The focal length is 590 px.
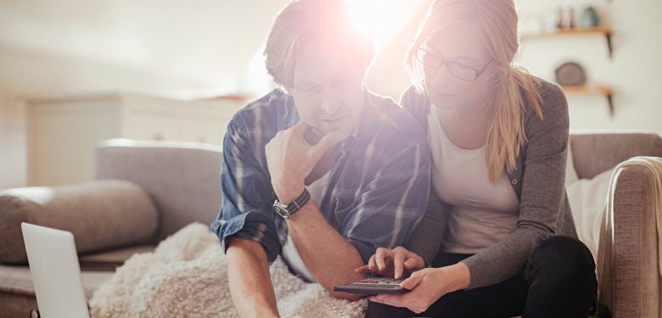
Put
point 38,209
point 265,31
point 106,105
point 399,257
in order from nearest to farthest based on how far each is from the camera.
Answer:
point 399,257
point 38,209
point 106,105
point 265,31

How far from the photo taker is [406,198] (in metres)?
1.08

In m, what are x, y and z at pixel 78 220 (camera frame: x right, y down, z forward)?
(-0.71, 0.17, 1.66)

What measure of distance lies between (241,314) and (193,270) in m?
0.26

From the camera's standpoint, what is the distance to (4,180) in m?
2.62

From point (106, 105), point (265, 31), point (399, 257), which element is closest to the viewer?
point (399, 257)

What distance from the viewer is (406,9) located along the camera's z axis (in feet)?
10.8

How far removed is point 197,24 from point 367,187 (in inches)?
87.2

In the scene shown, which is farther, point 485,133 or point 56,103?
point 56,103

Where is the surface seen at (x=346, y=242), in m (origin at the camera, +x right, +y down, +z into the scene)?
(0.03, 0.15, 1.05)

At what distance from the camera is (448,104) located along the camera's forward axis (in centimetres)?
109

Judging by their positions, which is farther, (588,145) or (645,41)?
(645,41)

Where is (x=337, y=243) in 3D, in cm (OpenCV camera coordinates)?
(1, 15, 104)

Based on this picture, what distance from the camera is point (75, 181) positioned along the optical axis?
2.74 metres

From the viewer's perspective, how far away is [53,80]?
277 cm

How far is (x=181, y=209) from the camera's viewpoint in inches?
75.3

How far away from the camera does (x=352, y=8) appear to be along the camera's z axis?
3.59 ft

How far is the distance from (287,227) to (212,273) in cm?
18

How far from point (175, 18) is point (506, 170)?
224 cm

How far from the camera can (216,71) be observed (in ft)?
11.7

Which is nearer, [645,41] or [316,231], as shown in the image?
[316,231]

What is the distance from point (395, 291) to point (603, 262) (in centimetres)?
48

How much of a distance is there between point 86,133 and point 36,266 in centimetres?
180
